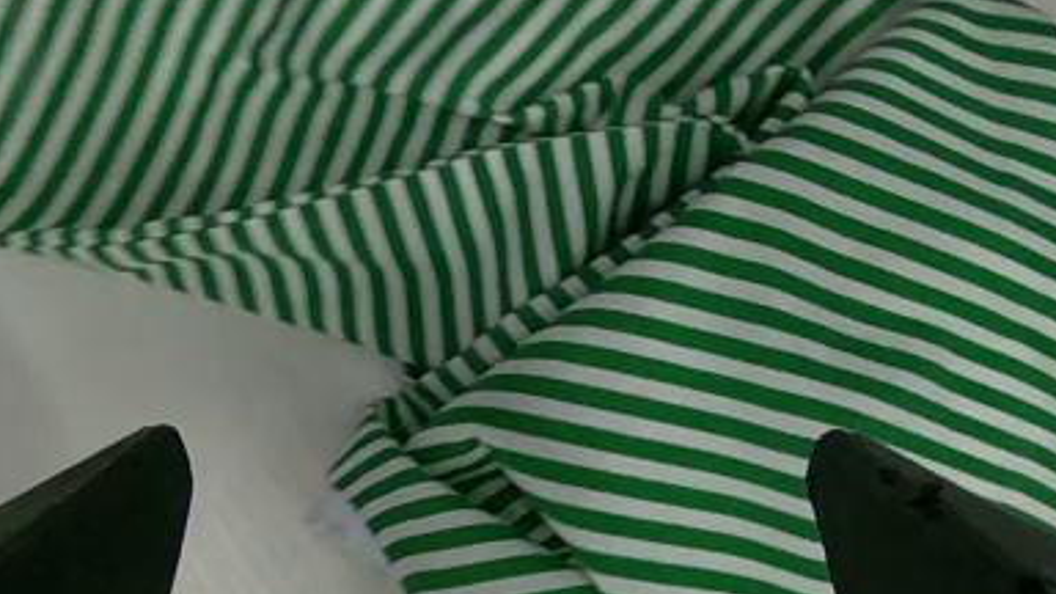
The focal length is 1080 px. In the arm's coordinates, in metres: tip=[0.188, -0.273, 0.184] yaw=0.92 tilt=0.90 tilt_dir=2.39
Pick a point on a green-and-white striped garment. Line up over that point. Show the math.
Green-and-white striped garment: at (686, 191)
Going straight down, the gripper lands at: (452, 416)
Error right in the picture: about 0.064 m
Error up in the picture: about 0.060 m
Picture right, in the arm's axes = (cos(yaw), sin(yaw)) = (cos(0.92), sin(0.92)) = (0.606, 0.796)
Picture up, in the arm's axes = (-sin(yaw), cos(yaw)) = (-0.796, 0.606)
Move = error right * picture right + error up * picture up = 0.064 * (0.606, 0.796) + 0.060 * (-0.796, 0.606) = (-0.009, 0.087) m
Target = tip + move = (0.188, -0.273) + (-0.009, 0.087) = (0.179, -0.186) m
Distance to move = sqrt((-0.009)^2 + 0.087^2) = 0.087 m
Lined up to begin with (within 0.02 m)? 0.087 >= 0.02, so no
